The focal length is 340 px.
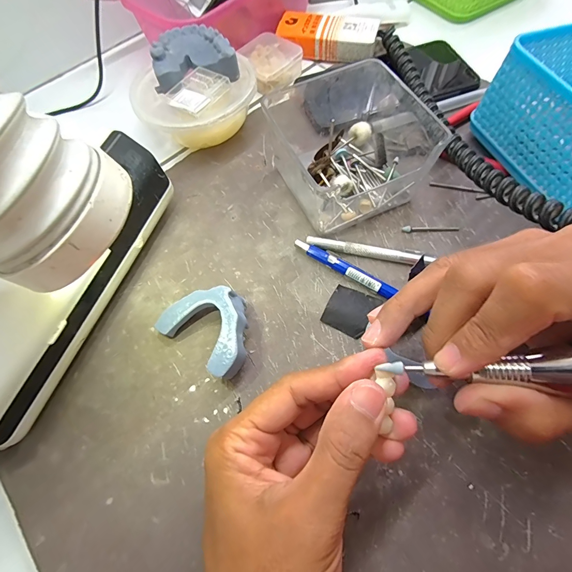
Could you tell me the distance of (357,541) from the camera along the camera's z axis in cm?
17.5

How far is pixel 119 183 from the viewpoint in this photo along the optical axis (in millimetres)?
131

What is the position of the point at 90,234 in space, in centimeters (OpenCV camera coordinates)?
(-7.1, -1.9, 12.1)

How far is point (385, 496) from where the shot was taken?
18.4cm

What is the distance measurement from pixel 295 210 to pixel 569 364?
0.195 meters

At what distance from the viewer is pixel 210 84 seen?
270 millimetres

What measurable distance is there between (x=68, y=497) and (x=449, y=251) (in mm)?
289

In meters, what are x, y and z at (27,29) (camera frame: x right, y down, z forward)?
(-0.278, -0.275, 0.361)

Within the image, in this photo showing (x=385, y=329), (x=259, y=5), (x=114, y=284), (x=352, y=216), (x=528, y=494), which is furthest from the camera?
(x=259, y=5)

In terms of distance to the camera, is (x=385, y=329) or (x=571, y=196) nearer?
(x=385, y=329)

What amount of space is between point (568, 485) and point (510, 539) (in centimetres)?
4.4

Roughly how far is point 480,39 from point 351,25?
155 millimetres

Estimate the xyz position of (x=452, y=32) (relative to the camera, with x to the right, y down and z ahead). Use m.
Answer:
(0.183, -0.278, 0.369)

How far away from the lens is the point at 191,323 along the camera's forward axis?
9.17 inches

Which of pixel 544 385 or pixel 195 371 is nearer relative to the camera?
pixel 544 385

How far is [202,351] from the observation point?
0.729 feet

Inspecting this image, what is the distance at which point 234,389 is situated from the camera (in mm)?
212

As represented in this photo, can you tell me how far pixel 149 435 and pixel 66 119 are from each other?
1.045ft

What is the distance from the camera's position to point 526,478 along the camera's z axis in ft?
0.600

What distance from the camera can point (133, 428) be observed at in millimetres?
205

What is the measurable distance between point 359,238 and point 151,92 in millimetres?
208

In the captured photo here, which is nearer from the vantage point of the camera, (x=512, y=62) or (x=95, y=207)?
(x=95, y=207)

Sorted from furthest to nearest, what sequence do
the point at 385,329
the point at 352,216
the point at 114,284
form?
1. the point at 352,216
2. the point at 114,284
3. the point at 385,329
